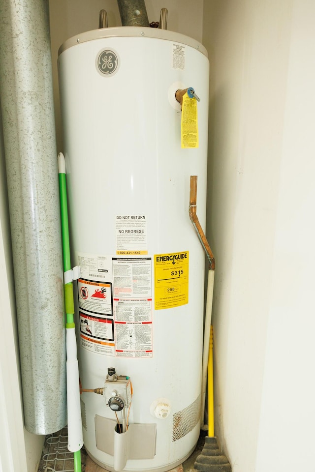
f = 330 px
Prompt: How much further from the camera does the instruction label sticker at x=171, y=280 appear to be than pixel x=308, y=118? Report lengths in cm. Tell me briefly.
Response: About 26.9 centimetres further away.

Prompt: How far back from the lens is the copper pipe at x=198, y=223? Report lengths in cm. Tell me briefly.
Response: Approximately 107.5 centimetres.

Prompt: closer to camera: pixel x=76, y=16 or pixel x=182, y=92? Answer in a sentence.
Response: Pixel x=182, y=92 is closer.

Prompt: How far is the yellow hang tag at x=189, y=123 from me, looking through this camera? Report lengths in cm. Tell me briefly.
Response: 99.0 centimetres or so.

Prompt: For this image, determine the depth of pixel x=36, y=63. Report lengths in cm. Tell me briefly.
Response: Roughly 95.4 centimetres from the viewpoint.

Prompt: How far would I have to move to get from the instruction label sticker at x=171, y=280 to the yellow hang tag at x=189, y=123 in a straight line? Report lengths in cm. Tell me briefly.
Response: Roughly 48.4 centimetres in a straight line.

